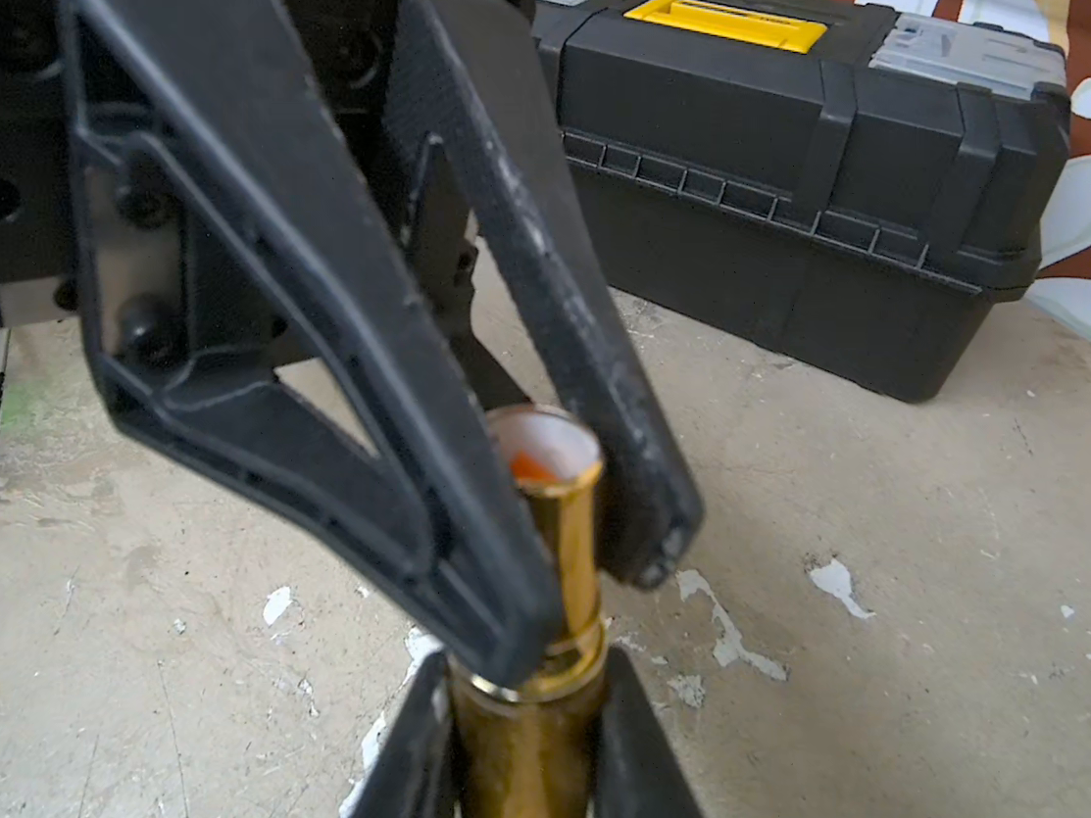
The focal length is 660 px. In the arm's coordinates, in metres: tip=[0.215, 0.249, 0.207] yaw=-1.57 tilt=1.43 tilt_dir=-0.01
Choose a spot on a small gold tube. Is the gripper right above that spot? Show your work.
Small gold tube: pixel (525, 731)
Where the gripper would land: (522, 687)
Gap right in the image: about 0.000 m
Gap up in the image: about -0.013 m
Image right, in the arm's axes = (cos(yaw), sin(yaw)) = (cos(-1.57), sin(-1.57)) = (0.001, -1.000)
Image up, in the arm's axes = (-sin(yaw), cos(yaw)) = (1.000, 0.001)
Move = gap right * image right + gap up * image up = 0.000 * (0.001, -1.000) + (-0.013) * (1.000, 0.001) = (-0.013, 0.000) m
New position = tip + move = (0.215, 0.249) + (-0.013, 0.000) = (0.202, 0.249) m
Distance to move = sqrt((-0.013)^2 + 0.000^2) = 0.013 m
Lined up (within 0.02 m)? 0.013 < 0.02, so yes
